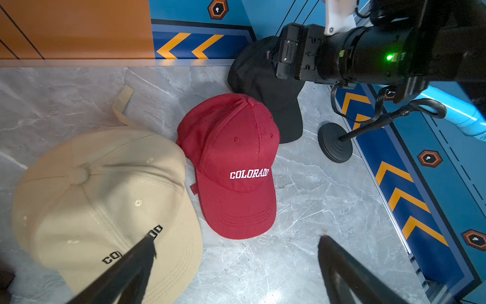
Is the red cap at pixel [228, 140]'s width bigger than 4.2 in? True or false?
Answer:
true
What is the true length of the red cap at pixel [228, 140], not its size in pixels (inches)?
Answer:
9.9 in
